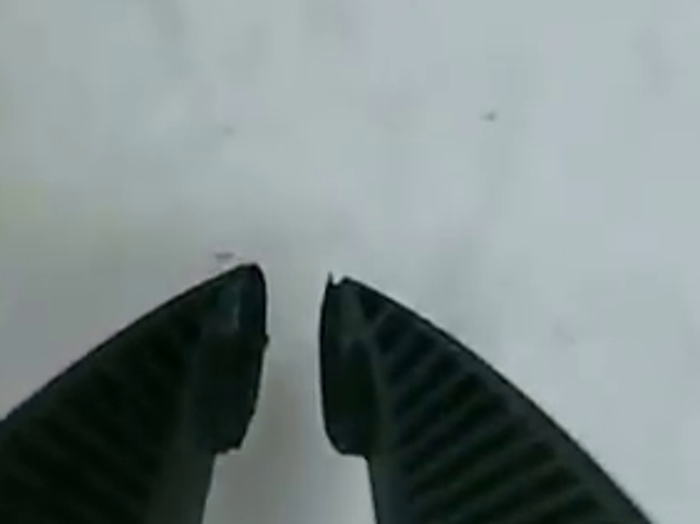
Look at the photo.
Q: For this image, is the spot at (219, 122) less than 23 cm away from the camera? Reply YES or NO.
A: YES
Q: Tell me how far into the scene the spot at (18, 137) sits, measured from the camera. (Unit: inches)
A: 5.7 in
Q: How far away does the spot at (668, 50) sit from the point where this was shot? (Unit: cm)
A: 14.5 cm
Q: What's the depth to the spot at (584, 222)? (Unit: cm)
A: 14.4 cm
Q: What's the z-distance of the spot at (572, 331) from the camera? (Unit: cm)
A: 14.4 cm
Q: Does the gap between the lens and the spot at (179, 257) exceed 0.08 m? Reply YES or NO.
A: YES
